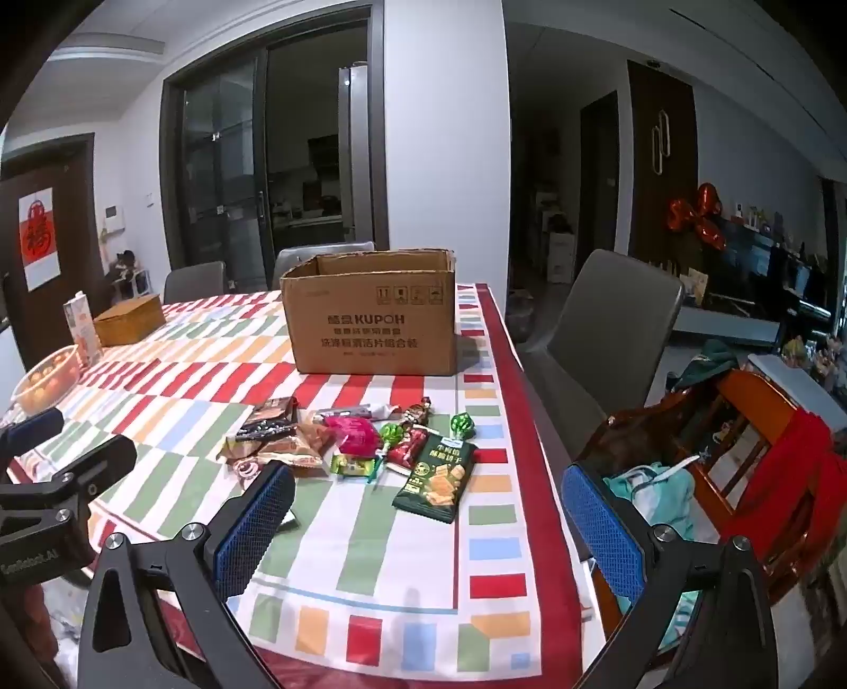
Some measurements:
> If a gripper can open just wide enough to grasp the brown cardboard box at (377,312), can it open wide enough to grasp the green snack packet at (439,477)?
yes
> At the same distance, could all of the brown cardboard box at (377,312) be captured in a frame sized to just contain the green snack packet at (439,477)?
no
